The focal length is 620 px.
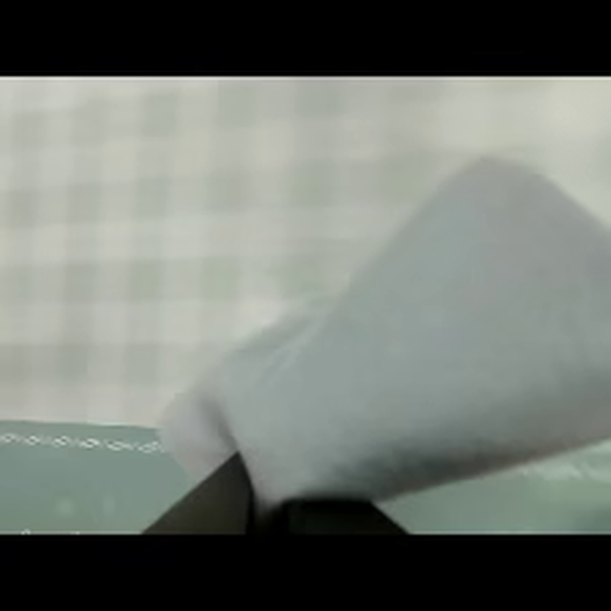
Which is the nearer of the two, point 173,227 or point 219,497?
point 219,497

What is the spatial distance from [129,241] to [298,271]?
17.5 cm

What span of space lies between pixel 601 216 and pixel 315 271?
220 mm

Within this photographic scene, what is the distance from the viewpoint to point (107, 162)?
614 millimetres

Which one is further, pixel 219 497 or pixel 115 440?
pixel 115 440

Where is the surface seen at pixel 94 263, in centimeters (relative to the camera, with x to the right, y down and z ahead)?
(-16.9, -7.5, 61.8)

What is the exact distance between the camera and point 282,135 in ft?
1.802

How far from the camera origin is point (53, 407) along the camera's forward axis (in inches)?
24.86

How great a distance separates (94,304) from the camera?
2.023 ft

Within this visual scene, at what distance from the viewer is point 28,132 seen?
648 mm

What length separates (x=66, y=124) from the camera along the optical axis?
632mm

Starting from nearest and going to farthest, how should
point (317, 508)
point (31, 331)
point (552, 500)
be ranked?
1. point (317, 508)
2. point (552, 500)
3. point (31, 331)

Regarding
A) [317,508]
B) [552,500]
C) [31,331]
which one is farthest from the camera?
[31,331]

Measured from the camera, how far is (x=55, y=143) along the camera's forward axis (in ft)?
2.086

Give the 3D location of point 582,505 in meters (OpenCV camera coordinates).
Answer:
(0.232, 0.122, 0.459)

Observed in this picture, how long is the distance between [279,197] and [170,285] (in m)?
0.131

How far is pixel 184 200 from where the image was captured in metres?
0.583

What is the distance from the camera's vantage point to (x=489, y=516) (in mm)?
482

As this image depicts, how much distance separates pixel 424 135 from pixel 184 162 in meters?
0.219

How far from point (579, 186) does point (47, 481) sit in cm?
54.6

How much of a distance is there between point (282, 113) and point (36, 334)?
12.92 inches

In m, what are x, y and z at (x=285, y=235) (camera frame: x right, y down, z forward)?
(0.017, -0.091, 0.548)
